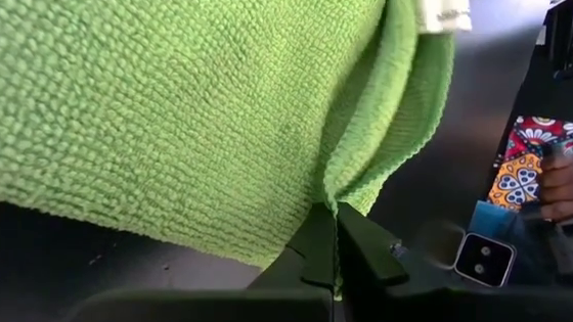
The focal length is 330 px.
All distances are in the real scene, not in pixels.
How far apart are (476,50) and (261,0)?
7.94 inches

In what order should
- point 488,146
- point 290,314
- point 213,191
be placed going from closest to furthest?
point 290,314 → point 213,191 → point 488,146

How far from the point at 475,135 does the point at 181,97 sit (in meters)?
0.272

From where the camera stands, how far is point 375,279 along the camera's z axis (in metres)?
0.060

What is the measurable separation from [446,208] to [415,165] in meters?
0.093

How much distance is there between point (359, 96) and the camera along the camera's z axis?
0.419ft

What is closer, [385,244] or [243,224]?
[385,244]

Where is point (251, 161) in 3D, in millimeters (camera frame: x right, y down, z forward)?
(-10, 0, 97)

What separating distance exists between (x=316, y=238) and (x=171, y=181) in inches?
1.48

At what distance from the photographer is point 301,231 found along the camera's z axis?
80 mm

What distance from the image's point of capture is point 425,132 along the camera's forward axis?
0.132 m

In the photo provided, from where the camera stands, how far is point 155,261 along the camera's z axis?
0.293 feet

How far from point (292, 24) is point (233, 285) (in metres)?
0.087

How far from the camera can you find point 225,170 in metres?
0.091

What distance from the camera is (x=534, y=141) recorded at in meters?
1.925

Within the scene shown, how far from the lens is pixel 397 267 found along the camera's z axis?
62 millimetres

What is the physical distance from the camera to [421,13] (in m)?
0.138

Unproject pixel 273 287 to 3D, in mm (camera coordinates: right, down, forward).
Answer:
(-2, 21, 55)

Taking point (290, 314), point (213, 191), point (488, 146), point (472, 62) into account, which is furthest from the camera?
point (488, 146)

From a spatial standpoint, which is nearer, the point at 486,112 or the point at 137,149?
the point at 137,149

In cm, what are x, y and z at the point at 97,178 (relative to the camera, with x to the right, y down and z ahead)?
(-4.0, 0.4, 7.1)

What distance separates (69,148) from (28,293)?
3.2 cm

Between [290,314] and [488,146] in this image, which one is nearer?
[290,314]
